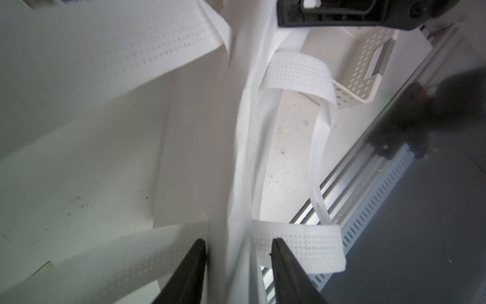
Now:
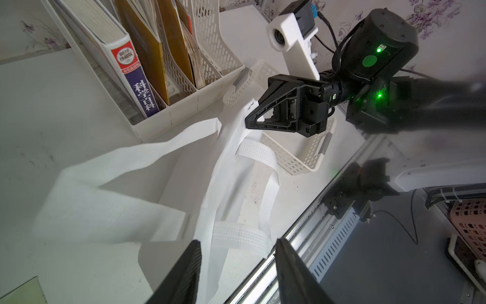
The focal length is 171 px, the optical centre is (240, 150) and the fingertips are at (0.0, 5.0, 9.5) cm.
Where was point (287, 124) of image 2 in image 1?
[364, 7]
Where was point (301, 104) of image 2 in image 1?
out of view
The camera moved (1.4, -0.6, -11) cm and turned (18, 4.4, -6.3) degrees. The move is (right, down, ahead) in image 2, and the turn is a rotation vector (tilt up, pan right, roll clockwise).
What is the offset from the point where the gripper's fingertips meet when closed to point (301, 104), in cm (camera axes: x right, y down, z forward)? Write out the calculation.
Match in image 1: out of view, so can't triangulate
Depth by eye ≈ 22.9 cm
Right of the camera ≈ 8.3 cm
Down from the camera ≈ -5.7 cm
From the fingertips = (right, down, depth) − fingertips = (8.3, -5.7, 22.9) − (0.0, 5.0, 9.5) = (8.3, -10.7, 13.4) cm
Would closing now pinch that exact spot? no
